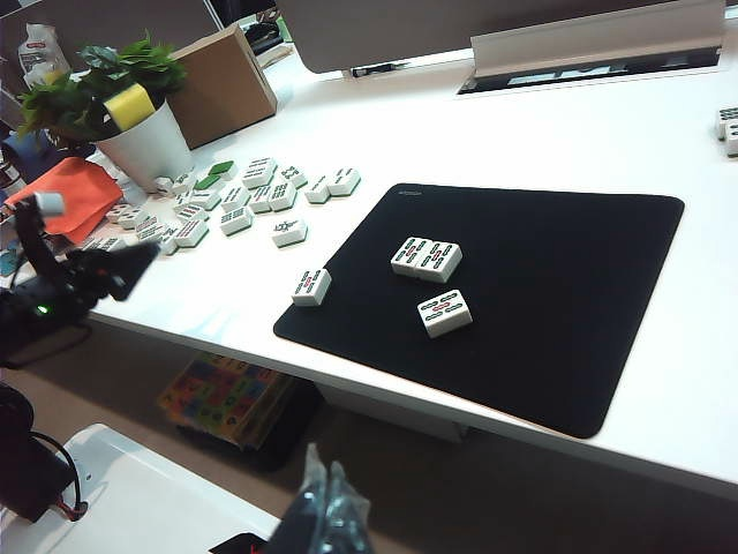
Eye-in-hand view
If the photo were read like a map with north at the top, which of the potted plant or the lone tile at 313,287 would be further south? the lone tile
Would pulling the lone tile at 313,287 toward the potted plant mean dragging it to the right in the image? no
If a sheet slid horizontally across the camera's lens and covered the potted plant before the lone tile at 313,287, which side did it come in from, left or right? left
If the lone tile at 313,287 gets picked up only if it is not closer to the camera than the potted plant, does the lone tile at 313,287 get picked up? no
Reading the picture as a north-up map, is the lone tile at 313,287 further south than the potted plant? yes
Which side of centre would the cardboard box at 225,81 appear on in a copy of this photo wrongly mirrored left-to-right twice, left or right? left
